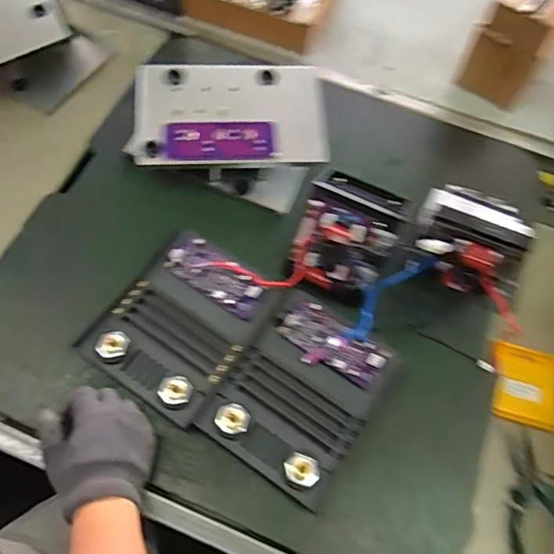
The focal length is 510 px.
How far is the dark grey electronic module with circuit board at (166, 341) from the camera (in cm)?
55.6
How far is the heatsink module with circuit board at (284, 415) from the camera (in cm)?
52.8
